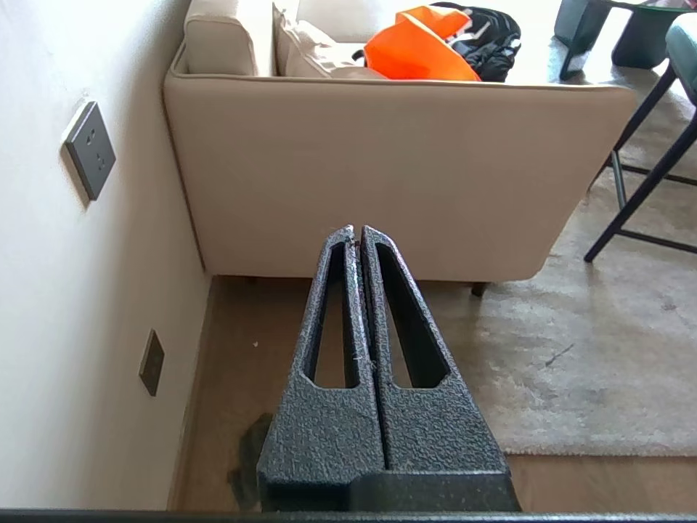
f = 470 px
The surface at x=559, y=60 lies at a distance from the surface at x=358, y=27 of about 50 inches.
The surface at x=560, y=420 lies at a distance from the surface at x=647, y=165 of about 47 inches.
The surface at x=357, y=52 lies at a distance from the surface at x=242, y=456 of about 37 inches.
Of the surface at x=559, y=60 and the surface at x=560, y=420, the one farther from the camera is the surface at x=559, y=60.
Between the surface at x=358, y=27 and the surface at x=357, y=52, the nearer to the camera turns out to be the surface at x=357, y=52.
The camera's distance to the surface at x=242, y=456 comes out to 41 inches.
Measured from the camera, the surface at x=647, y=165 is 73 inches away.
